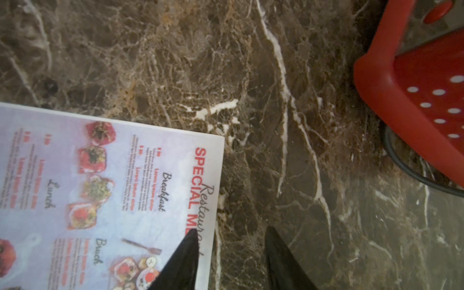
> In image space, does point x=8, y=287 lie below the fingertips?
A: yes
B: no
A
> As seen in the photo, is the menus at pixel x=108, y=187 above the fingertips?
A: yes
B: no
A
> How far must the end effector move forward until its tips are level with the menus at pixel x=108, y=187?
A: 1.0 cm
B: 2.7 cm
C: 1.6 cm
B
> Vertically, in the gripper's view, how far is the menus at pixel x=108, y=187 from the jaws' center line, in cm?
1.1 cm up.
